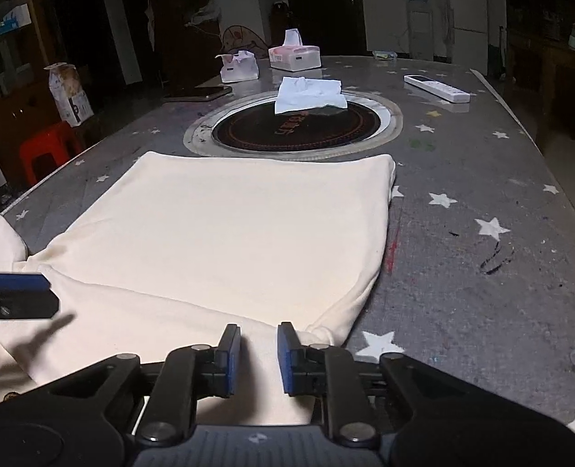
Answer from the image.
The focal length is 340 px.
Prompt: How far away does the remote control at pixel <435, 88> sit from the point where this was shot?
Response: Approximately 52.7 centimetres.

Prompt: What's the camera's distance to the worktop at pixel <485, 217>?
Response: Approximately 25.0 centimetres.

Prompt: Next: the round inset hob at pixel <294, 126> or the folded white cloth at pixel <310, 94>, which is closer to the camera?
Response: The round inset hob.

Prompt: How far from the camera would you say the spot at <502, 155> is?
Response: Approximately 34.0 centimetres.

